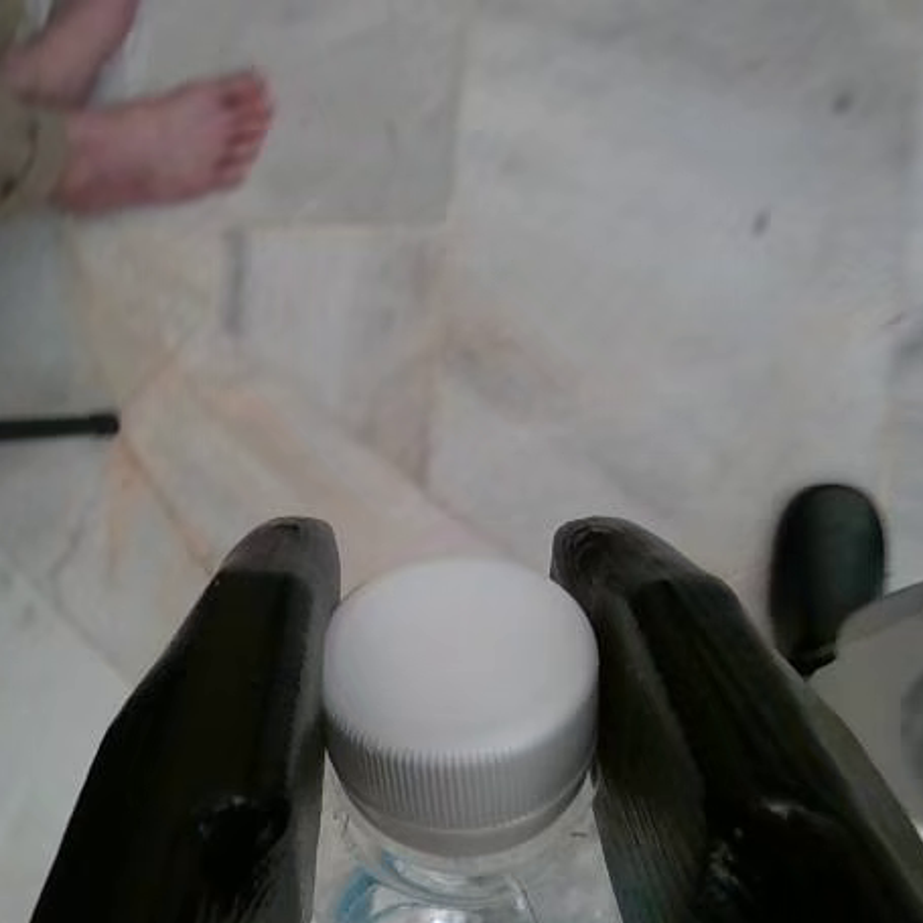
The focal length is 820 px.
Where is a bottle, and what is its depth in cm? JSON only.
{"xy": [459, 702], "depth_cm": 7.3}
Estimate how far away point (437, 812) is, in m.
0.07
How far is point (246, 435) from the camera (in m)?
0.73
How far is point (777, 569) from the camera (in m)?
0.58
